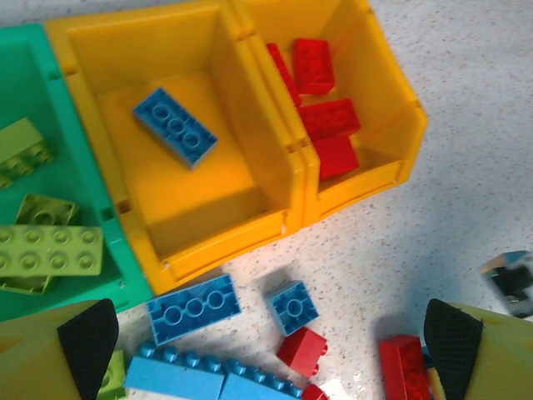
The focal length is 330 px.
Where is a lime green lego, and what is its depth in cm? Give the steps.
Location: (34, 250)
Opposite edges: (51, 226), (51, 275)
Span in pixels = 275 − 226 = 49 px
True span ≈ 3.1 cm
Distance from the camera = focal length × true span / span in pixels = 330 × 3.1 / 49 = 20.9 cm
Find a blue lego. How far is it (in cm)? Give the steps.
Location: (291, 306)
Opposite edges: (281, 286), (302, 326)
Span in pixels = √((302 − 281)² + (326 − 286)²) = 45 px
True span ≈ 3.5 cm
Distance from the camera = focal length × true span / span in pixels = 330 × 3.5 / 45 = 25.7 cm
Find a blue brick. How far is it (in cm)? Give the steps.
Location: (187, 137)
Opposite edges: (146, 99), (206, 155)
Span in pixels = √((206 − 146)² + (155 − 99)²) = 82 px
True span ≈ 6.5 cm
Distance from the camera = focal length × true span / span in pixels = 330 × 6.5 / 82 = 26.2 cm
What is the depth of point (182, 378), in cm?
21.8
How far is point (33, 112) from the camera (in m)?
0.25
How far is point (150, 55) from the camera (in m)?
0.25
